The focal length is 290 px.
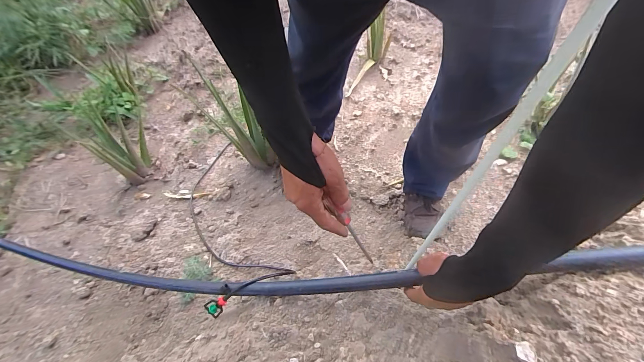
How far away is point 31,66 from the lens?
1.27 meters

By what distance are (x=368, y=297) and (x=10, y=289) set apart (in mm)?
1013

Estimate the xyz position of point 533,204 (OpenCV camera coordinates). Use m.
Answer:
(0.200, 0.022, 0.271)

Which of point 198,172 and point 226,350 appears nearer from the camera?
point 226,350

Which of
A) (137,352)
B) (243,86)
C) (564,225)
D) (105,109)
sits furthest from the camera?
(105,109)

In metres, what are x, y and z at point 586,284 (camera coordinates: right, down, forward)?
(0.320, 0.126, 0.347)

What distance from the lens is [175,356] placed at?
0.56 metres

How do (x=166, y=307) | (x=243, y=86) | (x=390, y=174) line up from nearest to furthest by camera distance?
(x=243, y=86), (x=166, y=307), (x=390, y=174)

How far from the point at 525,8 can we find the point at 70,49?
182.6 centimetres

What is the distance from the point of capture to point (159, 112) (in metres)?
1.28

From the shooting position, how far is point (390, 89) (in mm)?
1211

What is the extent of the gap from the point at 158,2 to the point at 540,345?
7.293 ft

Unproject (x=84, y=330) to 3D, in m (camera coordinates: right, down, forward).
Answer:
(-0.589, 0.371, 0.710)

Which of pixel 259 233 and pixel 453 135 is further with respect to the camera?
pixel 259 233

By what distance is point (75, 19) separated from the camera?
150.2cm

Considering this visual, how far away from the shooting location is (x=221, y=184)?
0.97 metres

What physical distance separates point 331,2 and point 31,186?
1.21m

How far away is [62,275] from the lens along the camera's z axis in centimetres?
84.8

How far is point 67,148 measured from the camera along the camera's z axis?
3.936 feet

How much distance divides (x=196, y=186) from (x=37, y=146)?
0.78 m

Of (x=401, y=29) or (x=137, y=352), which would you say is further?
(x=401, y=29)

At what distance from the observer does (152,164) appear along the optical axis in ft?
3.59
